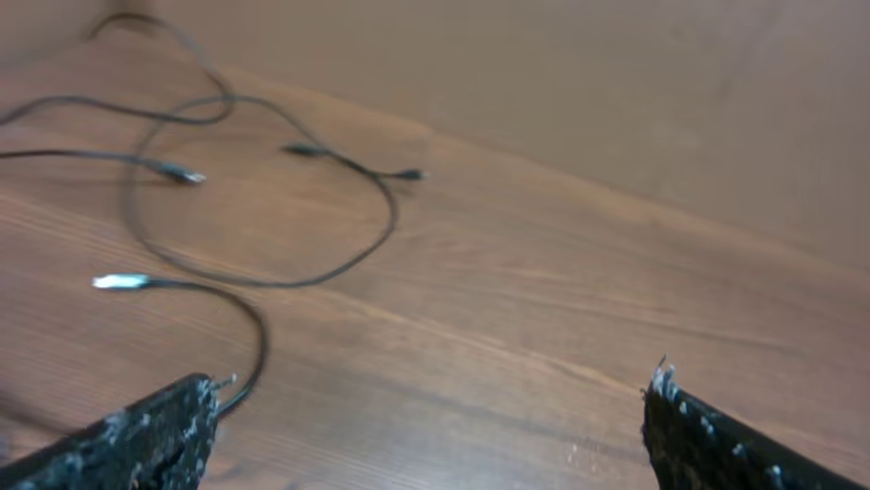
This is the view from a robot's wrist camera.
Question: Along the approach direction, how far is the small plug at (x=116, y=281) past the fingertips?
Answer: about 236 millimeters

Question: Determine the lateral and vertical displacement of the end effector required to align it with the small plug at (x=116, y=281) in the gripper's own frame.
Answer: left by 261 millimeters and down by 110 millimeters

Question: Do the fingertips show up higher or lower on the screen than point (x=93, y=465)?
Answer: higher

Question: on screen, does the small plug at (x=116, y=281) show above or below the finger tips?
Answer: above

